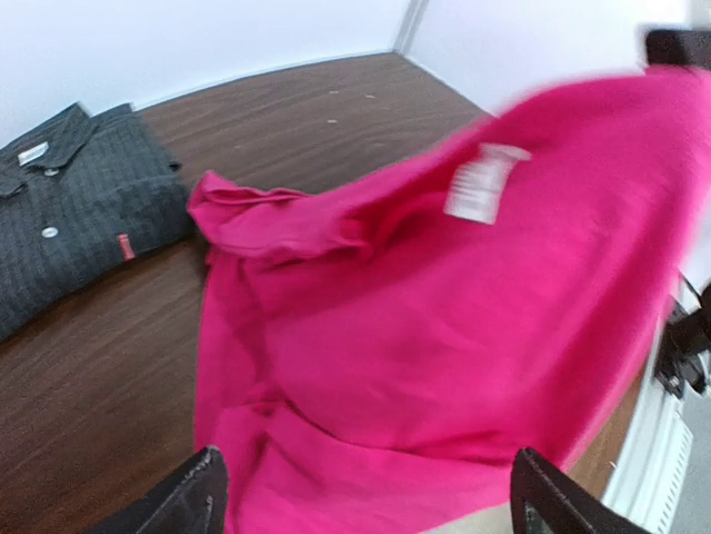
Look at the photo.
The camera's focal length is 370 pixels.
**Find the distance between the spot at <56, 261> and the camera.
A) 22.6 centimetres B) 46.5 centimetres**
A

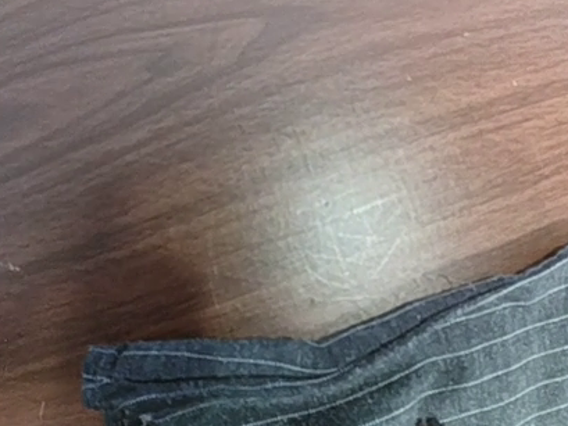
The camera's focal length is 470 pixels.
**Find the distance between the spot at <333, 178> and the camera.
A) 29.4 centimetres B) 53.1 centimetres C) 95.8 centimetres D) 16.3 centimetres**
D

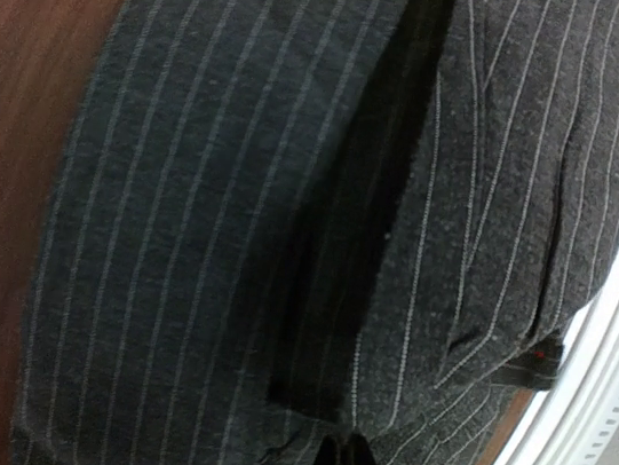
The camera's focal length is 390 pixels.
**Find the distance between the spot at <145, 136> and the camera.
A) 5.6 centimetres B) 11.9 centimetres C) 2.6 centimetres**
B

